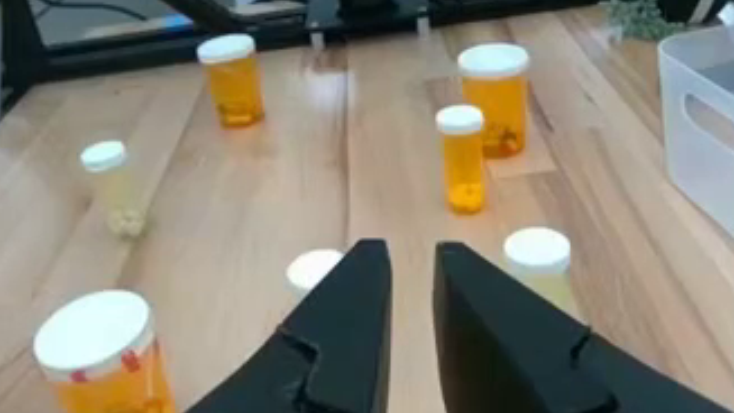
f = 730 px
distance camera pixel (x=299, y=164)
Tell me briefly.
About 0.518m from the camera.
Relative to pixel (x=521, y=205), how far back does pixel (x=317, y=19) sit? Answer in a sentence.
I'd say 0.279m.
Camera-to-pixel (x=203, y=326) range? Tell me briefly.
About 0.383m from the camera.
What is the distance between the camera and pixel (x=135, y=391)? Tell me briefly.
Estimated at 0.284m.
Quick one: depth of pixel (x=542, y=108)? Answer in a sentence.
It's about 0.541m away.
How far from the camera would you say pixel (x=591, y=155) is? Answer in a sentence.
I'd estimate 0.472m.
